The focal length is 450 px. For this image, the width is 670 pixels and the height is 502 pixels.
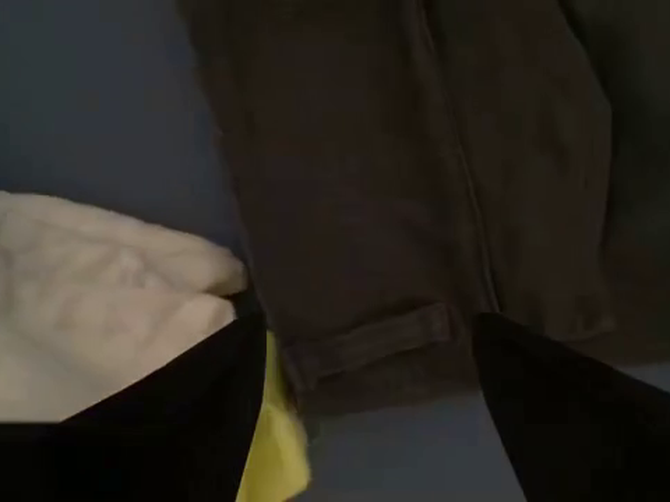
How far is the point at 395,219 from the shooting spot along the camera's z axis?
0.186m

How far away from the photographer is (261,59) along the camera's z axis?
0.606 feet

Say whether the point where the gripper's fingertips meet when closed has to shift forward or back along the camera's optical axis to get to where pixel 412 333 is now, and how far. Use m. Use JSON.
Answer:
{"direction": "forward", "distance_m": 0.071}

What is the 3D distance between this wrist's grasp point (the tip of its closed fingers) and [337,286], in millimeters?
72

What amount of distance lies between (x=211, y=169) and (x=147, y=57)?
5.6 centimetres

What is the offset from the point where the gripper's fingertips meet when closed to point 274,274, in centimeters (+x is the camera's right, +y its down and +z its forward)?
(-3.2, -1.0, 7.0)

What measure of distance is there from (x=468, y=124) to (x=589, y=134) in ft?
0.169

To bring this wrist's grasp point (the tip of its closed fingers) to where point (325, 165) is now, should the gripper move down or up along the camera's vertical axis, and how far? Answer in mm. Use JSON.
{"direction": "up", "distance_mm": 54}

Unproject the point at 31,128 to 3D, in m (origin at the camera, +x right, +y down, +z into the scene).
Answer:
(-0.126, -0.051, 0.184)

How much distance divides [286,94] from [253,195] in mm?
44

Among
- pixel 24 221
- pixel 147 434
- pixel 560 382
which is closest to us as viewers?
pixel 147 434

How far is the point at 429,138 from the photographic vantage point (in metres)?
0.186

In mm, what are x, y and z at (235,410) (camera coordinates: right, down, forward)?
(-18, 29, 83)

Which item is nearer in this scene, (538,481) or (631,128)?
(538,481)

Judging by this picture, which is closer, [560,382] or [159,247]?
[560,382]

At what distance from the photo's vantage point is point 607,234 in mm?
194

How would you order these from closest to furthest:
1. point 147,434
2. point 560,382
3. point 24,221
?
point 147,434 < point 560,382 < point 24,221

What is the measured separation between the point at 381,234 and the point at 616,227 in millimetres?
101

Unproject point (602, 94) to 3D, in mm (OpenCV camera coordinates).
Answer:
(112, -66, 192)

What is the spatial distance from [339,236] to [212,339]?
10.2 cm

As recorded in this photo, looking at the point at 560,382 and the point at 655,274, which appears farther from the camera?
the point at 655,274

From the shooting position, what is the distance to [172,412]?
6.0 centimetres

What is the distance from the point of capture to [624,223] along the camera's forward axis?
19.4 centimetres

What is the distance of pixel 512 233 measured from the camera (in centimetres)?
18.6

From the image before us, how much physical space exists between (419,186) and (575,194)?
2.59 inches

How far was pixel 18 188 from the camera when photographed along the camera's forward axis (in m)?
0.181

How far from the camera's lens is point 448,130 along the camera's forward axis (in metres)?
0.186
